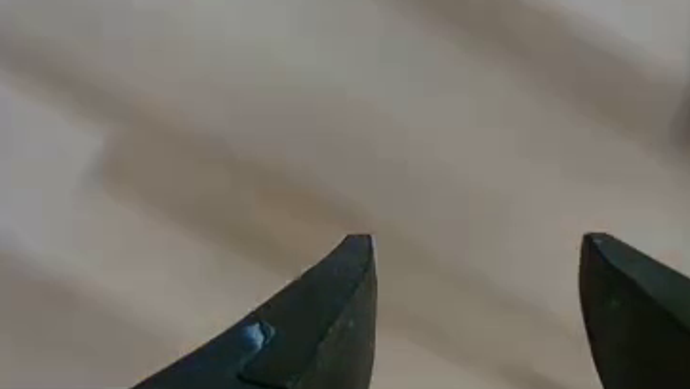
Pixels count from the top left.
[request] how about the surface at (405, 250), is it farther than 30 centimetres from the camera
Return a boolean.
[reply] false
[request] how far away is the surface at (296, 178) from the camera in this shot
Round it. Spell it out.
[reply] seventeen centimetres
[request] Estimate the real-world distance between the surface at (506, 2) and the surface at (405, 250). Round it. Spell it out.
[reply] seven centimetres
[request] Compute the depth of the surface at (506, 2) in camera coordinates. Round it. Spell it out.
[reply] fifteen centimetres
